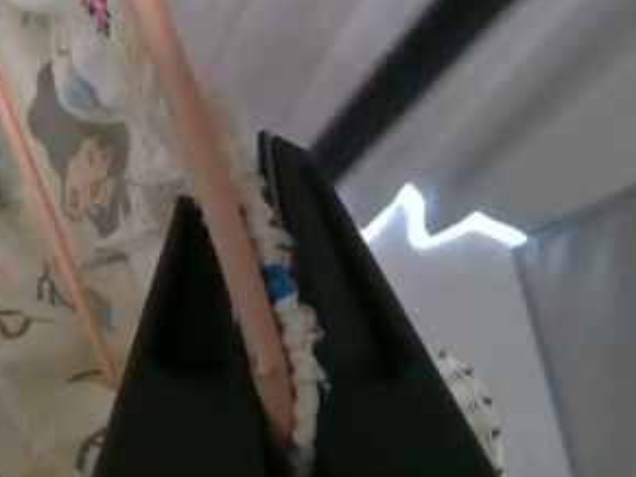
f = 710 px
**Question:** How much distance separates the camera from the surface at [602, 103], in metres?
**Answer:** It's roughly 1.22 m from the lens.

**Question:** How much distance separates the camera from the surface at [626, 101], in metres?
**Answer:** It's roughly 1.22 m from the lens.

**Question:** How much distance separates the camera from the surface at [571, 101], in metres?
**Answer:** It's roughly 1.22 m from the lens.

